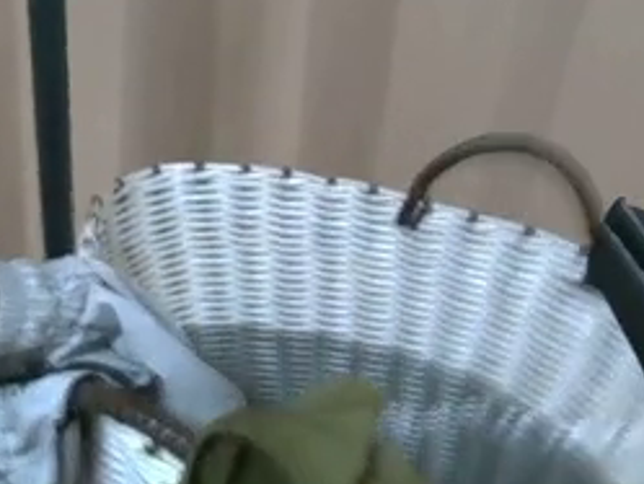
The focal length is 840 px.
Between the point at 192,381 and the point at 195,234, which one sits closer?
the point at 192,381

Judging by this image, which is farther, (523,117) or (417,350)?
(523,117)

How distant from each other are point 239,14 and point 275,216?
0.230m

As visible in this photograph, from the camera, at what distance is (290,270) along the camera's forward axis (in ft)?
2.179

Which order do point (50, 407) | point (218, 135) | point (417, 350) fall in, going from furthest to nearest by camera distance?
point (218, 135) > point (417, 350) > point (50, 407)

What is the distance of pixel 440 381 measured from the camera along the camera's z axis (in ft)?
2.141

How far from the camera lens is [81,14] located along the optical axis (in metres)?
0.744

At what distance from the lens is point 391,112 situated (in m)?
0.864

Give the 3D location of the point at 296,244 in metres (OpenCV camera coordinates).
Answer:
(-0.022, 0.002, 0.657)

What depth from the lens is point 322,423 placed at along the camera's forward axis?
34.0 cm

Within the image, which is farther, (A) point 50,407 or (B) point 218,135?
(B) point 218,135

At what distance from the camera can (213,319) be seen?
680 millimetres

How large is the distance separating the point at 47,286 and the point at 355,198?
0.973 feet

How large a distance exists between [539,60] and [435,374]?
37.6 centimetres

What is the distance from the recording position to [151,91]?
2.605 feet

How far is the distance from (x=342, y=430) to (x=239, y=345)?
1.188ft

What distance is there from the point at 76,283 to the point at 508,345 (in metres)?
0.329

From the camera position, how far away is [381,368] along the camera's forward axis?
673mm

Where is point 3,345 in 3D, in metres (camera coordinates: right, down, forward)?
(-0.141, 0.046, 0.359)

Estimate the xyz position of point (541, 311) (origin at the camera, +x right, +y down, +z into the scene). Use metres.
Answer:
(0.141, 0.046, 0.566)

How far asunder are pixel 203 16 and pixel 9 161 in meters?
0.249

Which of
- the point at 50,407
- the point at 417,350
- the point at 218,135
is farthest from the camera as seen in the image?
the point at 218,135

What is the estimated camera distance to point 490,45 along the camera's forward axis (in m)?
0.848
